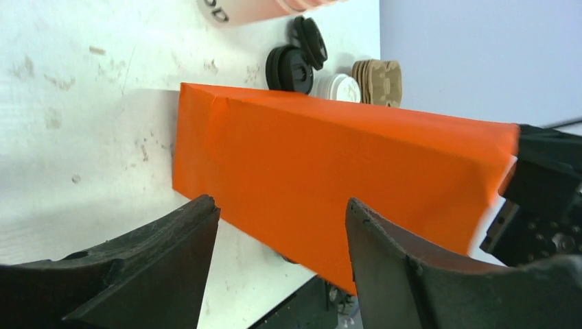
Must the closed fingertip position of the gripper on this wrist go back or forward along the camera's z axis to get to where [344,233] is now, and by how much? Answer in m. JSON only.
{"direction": "forward", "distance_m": 0.046}

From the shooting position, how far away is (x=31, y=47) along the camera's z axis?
0.710 feet

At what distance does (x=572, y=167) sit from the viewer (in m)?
0.182

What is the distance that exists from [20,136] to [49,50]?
70 mm

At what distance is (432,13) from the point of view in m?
0.773

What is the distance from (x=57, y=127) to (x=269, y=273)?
12.80 inches

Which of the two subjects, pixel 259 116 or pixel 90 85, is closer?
pixel 259 116

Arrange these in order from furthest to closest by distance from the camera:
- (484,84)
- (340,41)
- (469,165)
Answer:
(484,84) → (340,41) → (469,165)

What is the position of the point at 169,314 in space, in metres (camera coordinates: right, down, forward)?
(-0.038, 0.046, 0.092)

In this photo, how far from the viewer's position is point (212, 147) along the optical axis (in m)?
0.256

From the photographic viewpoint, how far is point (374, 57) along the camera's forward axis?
763 mm

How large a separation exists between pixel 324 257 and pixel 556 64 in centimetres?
77.3

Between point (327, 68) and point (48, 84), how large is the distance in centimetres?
44.7

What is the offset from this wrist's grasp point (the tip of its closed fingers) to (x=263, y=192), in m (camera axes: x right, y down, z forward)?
(-0.015, 0.002, 0.082)

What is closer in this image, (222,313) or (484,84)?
(222,313)

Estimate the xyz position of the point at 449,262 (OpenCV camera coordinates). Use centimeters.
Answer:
(3.8, 2.2, 7.0)

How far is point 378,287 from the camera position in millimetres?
90

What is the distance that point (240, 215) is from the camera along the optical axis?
0.250 metres

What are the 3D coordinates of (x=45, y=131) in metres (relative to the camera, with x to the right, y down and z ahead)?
(-0.187, -0.028, 0.224)

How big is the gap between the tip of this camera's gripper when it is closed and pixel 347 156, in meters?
0.059

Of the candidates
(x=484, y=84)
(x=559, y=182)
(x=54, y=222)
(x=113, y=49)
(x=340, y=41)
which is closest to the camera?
(x=559, y=182)

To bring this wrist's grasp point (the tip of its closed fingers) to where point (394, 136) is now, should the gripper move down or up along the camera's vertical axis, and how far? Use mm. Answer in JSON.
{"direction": "up", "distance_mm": 35}

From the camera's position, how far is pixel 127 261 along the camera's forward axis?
0.069m

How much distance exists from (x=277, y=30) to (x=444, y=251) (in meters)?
0.435

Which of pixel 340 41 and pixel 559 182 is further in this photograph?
pixel 340 41

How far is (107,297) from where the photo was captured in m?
0.062

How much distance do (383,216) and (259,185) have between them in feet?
0.322
